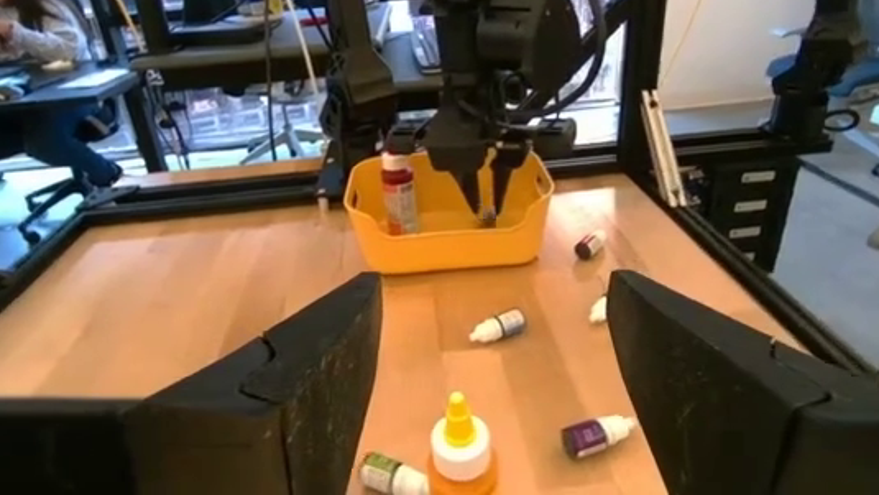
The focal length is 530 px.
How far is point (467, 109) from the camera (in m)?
0.472
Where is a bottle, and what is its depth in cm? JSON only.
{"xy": [460, 469], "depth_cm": 23.6}
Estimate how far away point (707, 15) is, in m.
2.919
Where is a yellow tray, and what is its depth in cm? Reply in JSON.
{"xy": [454, 245], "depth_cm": 50.7}
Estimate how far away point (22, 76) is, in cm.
183.4
